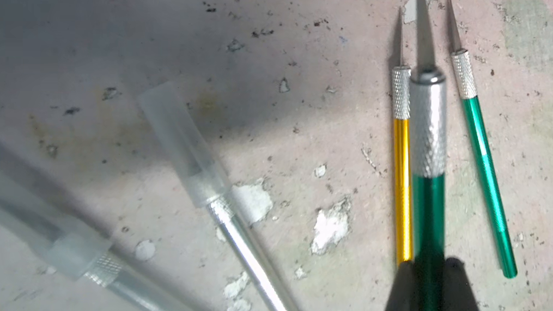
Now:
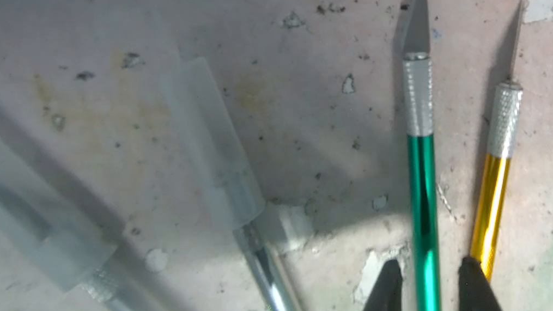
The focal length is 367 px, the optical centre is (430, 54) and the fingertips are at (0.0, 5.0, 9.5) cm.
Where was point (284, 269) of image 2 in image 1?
[253, 237]
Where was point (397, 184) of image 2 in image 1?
[332, 154]
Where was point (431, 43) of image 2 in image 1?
[340, 47]
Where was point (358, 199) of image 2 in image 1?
[303, 171]
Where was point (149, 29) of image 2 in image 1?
[122, 67]
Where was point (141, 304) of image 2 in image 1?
[138, 284]
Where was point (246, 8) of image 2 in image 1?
[198, 41]
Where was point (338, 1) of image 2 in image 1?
[267, 26]
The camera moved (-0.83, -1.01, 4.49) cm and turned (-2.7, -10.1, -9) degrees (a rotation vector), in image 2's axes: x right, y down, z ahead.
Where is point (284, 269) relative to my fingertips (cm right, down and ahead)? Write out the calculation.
Match in image 1: (253, 237)
Lens distortion: small
Corrected for the turn = (253, 237) rotated by (2.7, 10.1, 9) degrees = (307, 182)
Parallax in y = 182 - 269 = -87 px
Pixels from centre = 182 - 54 = 128 px
Depth = (focal length * move down - pixels from centre * move ahead) / parallax = (367 * (-1.01) - 128 * 4.49) / (-87) = (-370.67 - 574.72) / (-87) = -945.39 / (-87) = 10.9 cm
Right of the camera ~ -4.3 cm
Down from the camera ~ 5.9 cm
From the fingertips = (right, down, depth) - fingertips = (-4.3, 5.9, 10.9) - (0.0, 5.0, 9.5) = (-4.3, 0.9, 1.4) cm
Is that point where the fingertips would close? maybe
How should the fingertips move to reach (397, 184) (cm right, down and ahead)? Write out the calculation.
Match in image 1: (332, 154)
Lens distortion: small
Corrected for the turn = (332, 154) rotated by (2.7, 10.1, 9) degrees = (387, 122)
Parallax in y = 122 - 184 = -62 px
Pixels from centre = 122 - 54 = 68 px
Depth = (focal length * move down - pixels from centre * move ahead) / parallax = (367 * (-1.01) - 68 * 4.49) / (-62) = (-370.67 - 305.32) / (-62) = -675.99 / (-62) = 10.9 cm
Right of the camera ~ -1.0 cm
Down from the camera ~ 3.6 cm
From the fingertips = (right, down, depth) - fingertips = (-1.0, 3.6, 10.9) - (0.0, 5.0, 9.5) = (-1.0, -1.4, 1.4) cm
Is that point where the fingertips would close? no
